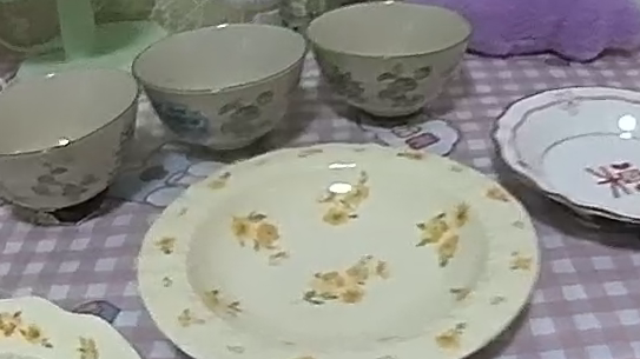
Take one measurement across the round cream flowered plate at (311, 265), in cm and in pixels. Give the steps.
True size ≈ 20.2 cm
Opposite edges: (140, 286), (538, 248)
Apparent size = √((538 - 140)² + (286 - 248)²) = 400 px
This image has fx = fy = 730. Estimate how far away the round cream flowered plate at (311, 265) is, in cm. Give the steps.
Depth = focal length × true size / apparent size = 730 × 20.2 / 400 = 36.9 cm
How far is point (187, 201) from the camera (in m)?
0.41
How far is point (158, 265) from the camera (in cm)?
36.5
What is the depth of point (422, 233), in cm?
41.7
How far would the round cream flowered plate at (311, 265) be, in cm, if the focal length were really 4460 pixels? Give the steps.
Depth = focal length × true size / apparent size = 4460 × 20.2 / 400 = 225.2 cm
